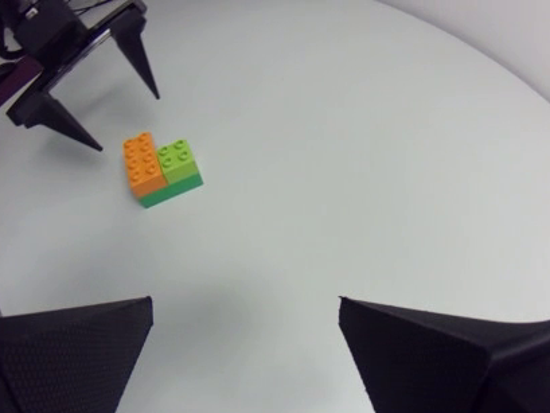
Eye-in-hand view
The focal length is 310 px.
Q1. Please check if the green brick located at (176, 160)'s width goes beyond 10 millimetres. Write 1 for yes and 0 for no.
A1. 1

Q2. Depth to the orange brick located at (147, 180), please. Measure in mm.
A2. 263 millimetres

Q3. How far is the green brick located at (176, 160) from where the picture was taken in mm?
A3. 269 millimetres

